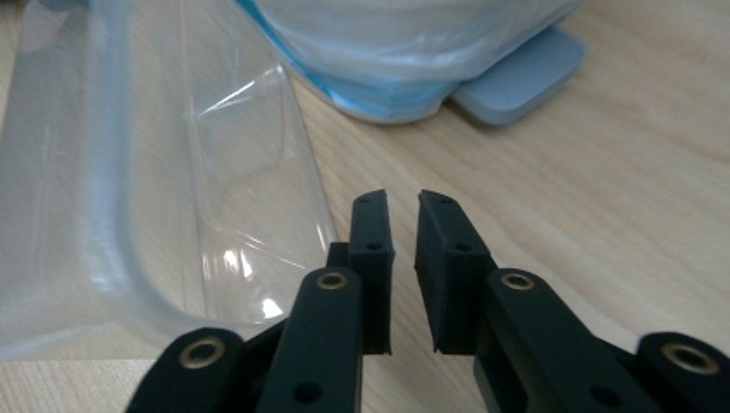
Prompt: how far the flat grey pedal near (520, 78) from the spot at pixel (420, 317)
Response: 12.2 cm

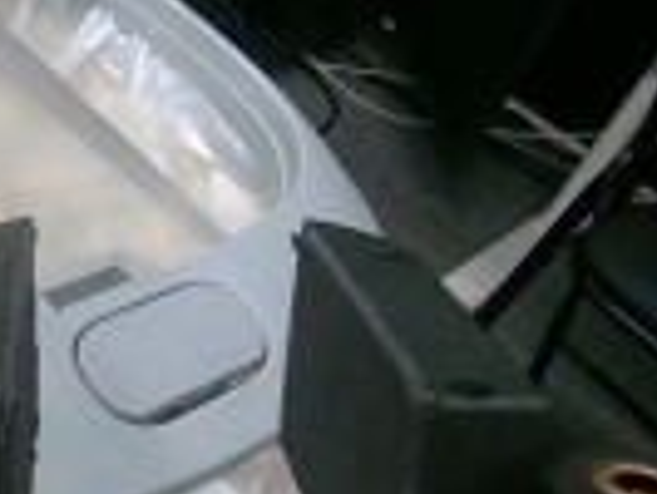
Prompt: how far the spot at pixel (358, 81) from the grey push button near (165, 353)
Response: 204.8 cm

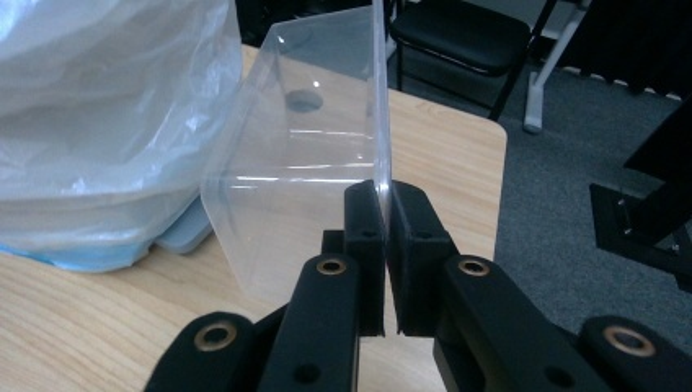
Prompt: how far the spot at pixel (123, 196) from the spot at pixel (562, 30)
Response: 182.4 cm

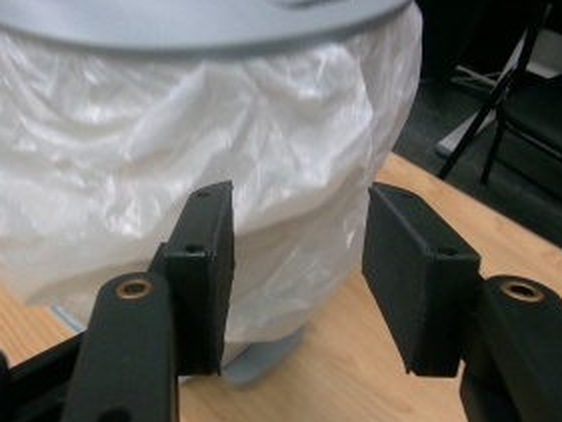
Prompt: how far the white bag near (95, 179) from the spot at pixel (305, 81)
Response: 7.0 cm

